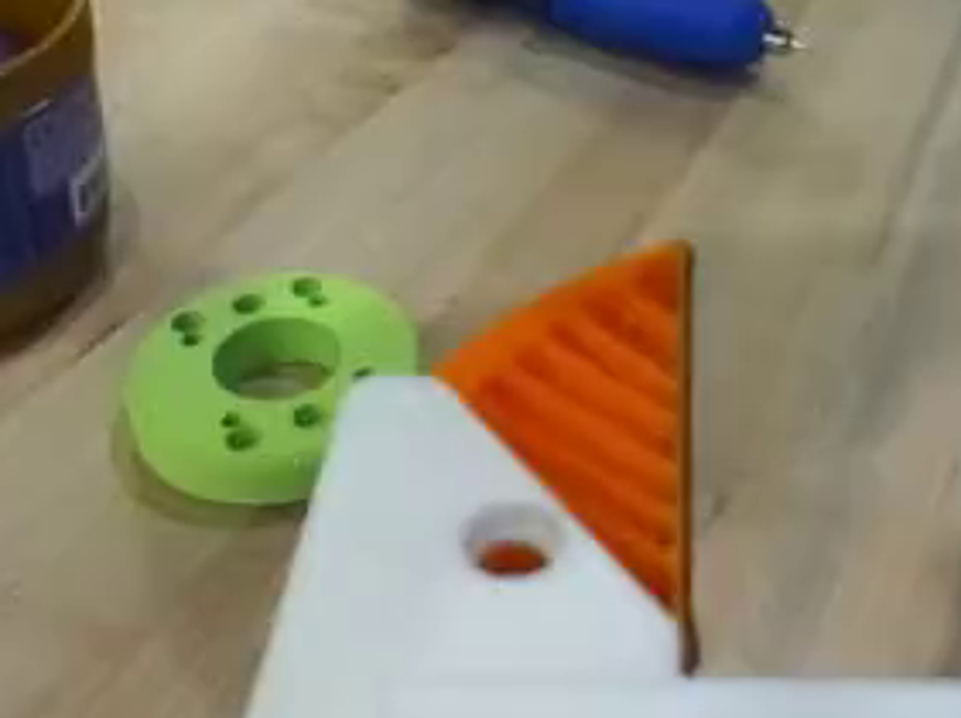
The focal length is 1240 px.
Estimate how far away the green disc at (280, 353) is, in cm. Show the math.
Physical size ~ 8.6 cm
Edges: (168, 485), (344, 280)
Size in the image = sqrt((344 - 168)**2 + (485 - 280)**2) = 270 px
Distance from the camera = focal length * physical size / size in the image = 1240 * 8.6 / 270 = 39.5 cm
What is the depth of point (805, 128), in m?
0.56
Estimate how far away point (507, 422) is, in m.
0.16
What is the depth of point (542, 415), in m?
0.16
